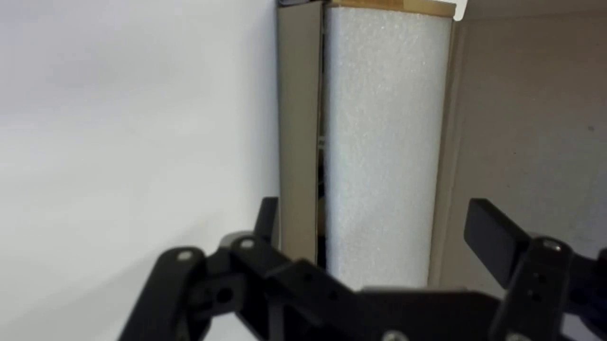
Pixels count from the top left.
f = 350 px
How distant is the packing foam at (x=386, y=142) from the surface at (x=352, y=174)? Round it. As the crow flies, the surface at (x=352, y=174) to the packing foam at (x=386, y=142) is 4 cm.
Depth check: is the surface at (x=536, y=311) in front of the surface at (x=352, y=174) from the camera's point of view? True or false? True.
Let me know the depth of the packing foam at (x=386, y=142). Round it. The distance between the lens and the packing foam at (x=386, y=142) is 24 cm.
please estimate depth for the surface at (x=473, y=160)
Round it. In this image, the depth of the surface at (x=473, y=160) is roughly 26 cm.
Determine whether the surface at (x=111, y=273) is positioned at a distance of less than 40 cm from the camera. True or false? True.
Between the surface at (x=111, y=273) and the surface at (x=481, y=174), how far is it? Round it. The distance separating the surface at (x=481, y=174) and the surface at (x=111, y=273) is roughly 25 cm.
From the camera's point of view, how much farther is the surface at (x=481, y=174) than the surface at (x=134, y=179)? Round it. With the surface at (x=134, y=179) set to zero depth, the surface at (x=481, y=174) sits at 8 cm.
